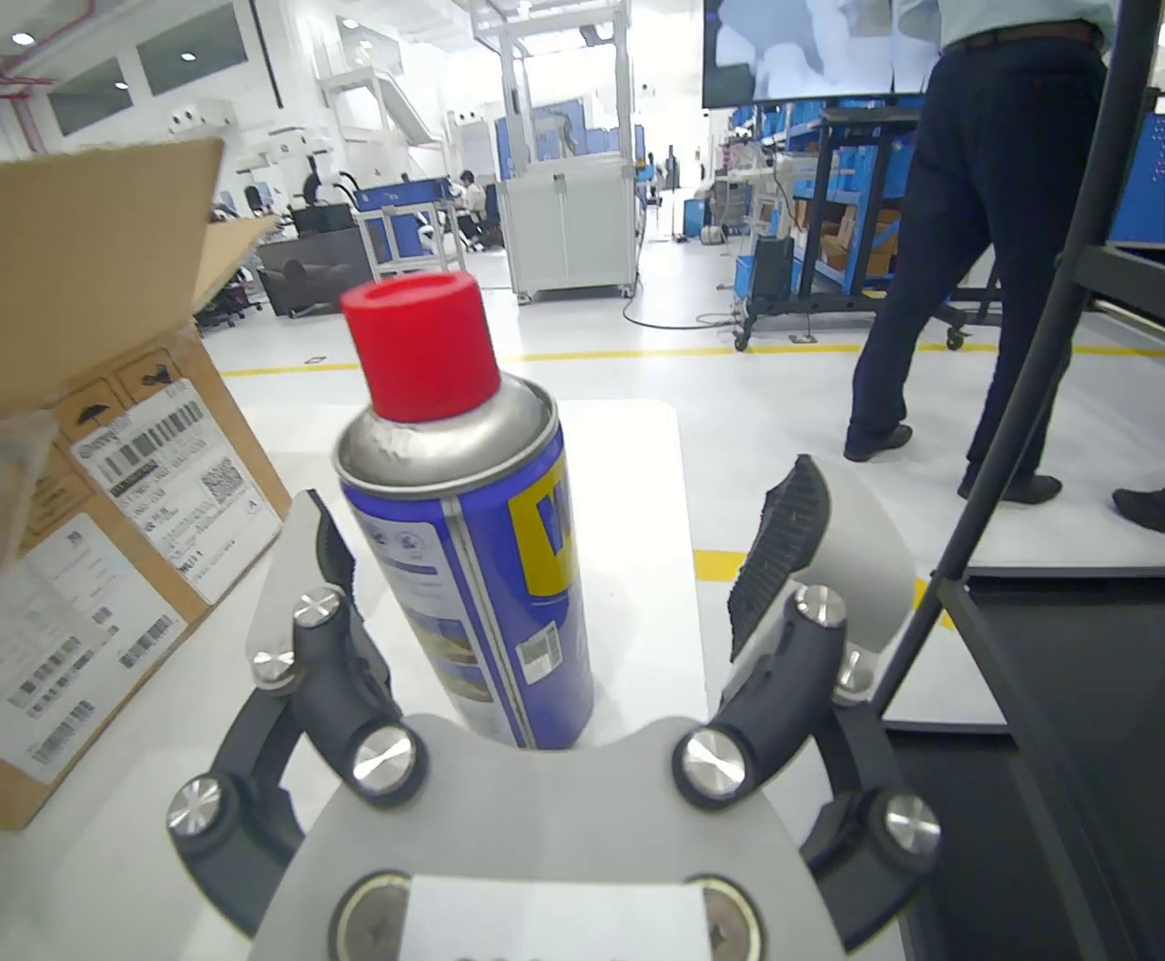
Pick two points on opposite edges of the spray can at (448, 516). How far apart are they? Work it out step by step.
Physical span ~ 5.6 cm
Endpoints: (360, 527), (570, 502)
Span in pixels = sqrt((570 - 360)**2 + (527 - 502)**2) = 211 px
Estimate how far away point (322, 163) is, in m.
3.72
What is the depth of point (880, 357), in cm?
112.1
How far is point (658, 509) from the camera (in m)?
0.31
